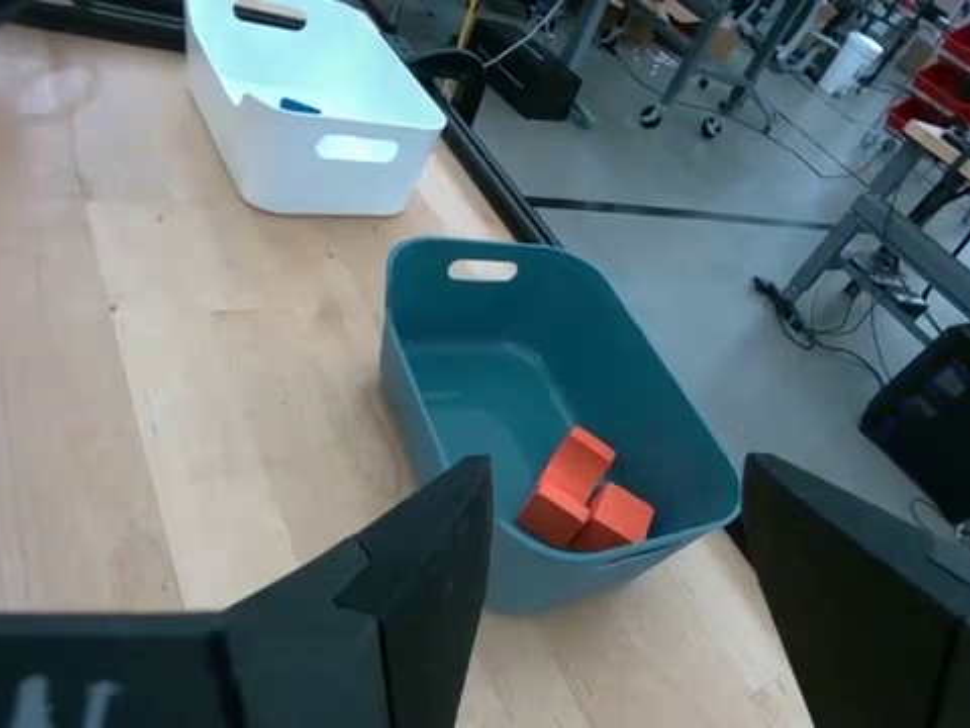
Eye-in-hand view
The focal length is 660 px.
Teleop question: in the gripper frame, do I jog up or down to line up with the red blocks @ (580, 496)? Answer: It's down.
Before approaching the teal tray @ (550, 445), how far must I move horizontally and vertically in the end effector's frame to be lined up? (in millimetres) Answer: You'd move 11 mm to the left and 129 mm down.
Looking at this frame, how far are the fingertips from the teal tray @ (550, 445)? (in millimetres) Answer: roughly 294 mm
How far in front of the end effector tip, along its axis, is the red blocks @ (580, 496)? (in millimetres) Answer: 214 mm or so.
